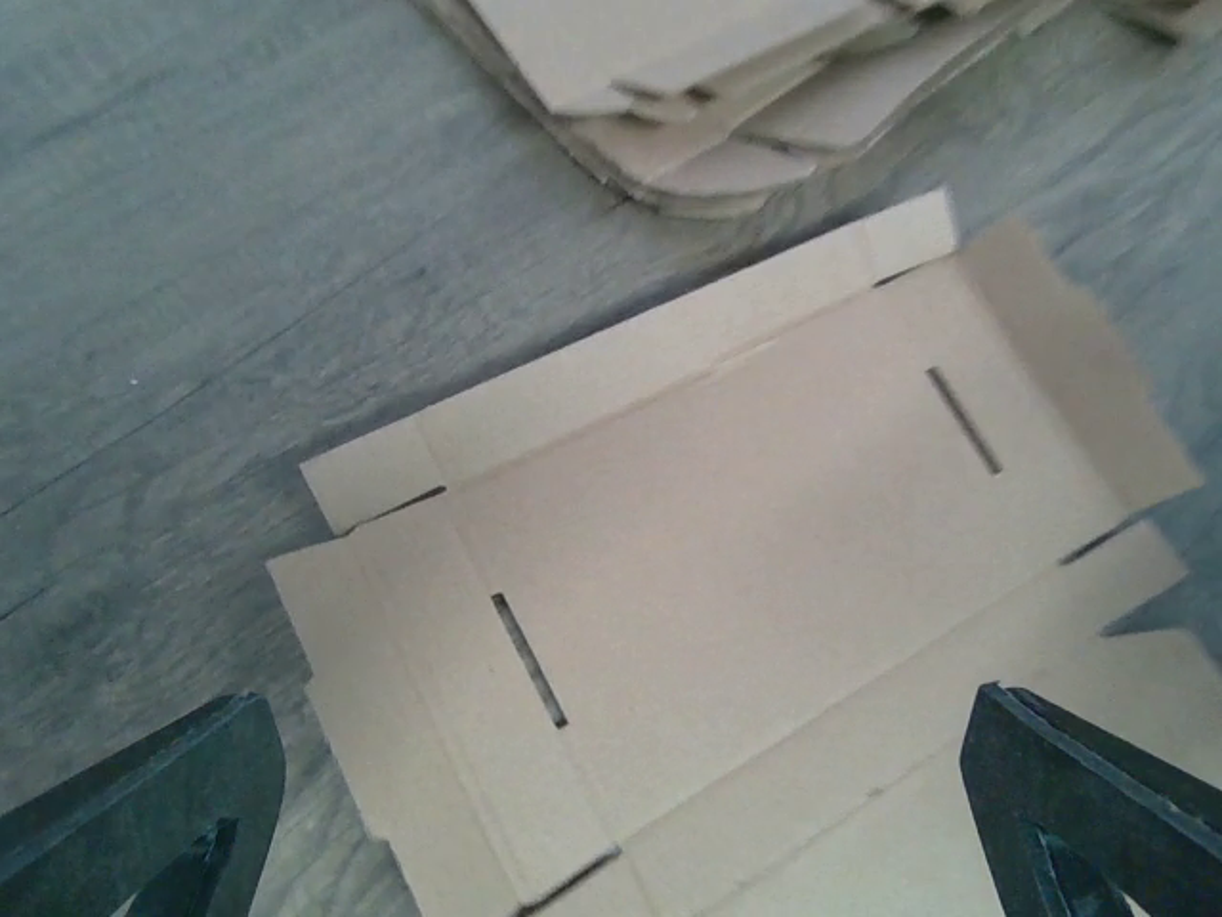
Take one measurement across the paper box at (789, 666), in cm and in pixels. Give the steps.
Real size ≈ 21.2 cm
Edges: (636, 319), (878, 868)
Size in pixels = √((878 − 636)² + (868 − 319)²) = 600 px
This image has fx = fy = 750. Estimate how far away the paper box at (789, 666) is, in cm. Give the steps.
Distance from the camera = focal length × real size ÷ size in pixels = 750 × 21.2 ÷ 600 = 26.5 cm
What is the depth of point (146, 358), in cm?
27.9
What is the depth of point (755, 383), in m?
0.303
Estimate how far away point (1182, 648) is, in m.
0.285
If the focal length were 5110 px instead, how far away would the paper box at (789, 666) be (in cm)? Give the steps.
Distance from the camera = focal length × real size ÷ size in pixels = 5110 × 21.2 ÷ 600 = 180.6 cm
